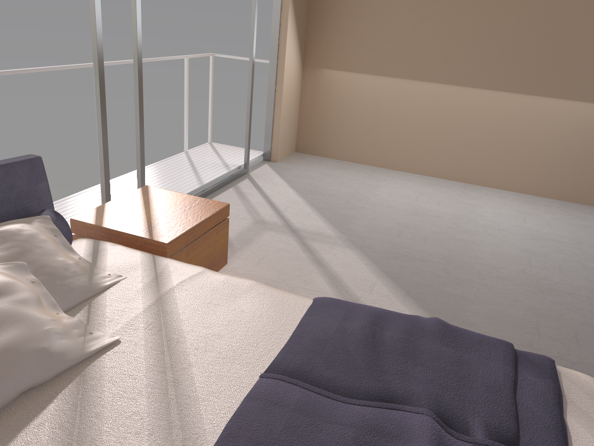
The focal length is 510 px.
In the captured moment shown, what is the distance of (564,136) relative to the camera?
524 centimetres

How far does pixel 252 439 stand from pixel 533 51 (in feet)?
16.5

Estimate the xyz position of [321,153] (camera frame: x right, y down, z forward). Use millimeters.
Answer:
(298, -845, 6217)

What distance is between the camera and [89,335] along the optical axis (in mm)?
1659

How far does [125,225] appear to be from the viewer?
2527 mm

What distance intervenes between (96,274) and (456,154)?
4.56 m

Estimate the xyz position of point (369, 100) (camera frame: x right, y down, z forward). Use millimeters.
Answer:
(816, -1379, 5810)

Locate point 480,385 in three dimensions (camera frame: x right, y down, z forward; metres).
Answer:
(0.56, 0.50, 1.58)

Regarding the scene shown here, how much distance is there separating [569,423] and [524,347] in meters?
1.42

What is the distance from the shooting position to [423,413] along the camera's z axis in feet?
4.65

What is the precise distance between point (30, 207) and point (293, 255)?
6.14 feet

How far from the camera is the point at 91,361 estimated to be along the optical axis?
5.16ft

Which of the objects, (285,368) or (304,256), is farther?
(304,256)

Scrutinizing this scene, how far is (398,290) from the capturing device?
3334 mm

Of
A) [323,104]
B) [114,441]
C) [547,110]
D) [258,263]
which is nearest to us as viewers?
[114,441]

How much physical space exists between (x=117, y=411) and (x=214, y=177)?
3.64 metres

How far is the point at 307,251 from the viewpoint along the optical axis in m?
3.75

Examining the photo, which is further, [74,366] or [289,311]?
[289,311]

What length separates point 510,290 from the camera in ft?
11.4

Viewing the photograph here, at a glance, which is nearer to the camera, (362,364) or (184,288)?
(362,364)

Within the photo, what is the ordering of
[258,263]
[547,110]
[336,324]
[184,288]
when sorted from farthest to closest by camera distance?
1. [547,110]
2. [258,263]
3. [184,288]
4. [336,324]

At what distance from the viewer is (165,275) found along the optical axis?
2.10 metres

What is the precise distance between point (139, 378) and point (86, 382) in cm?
15
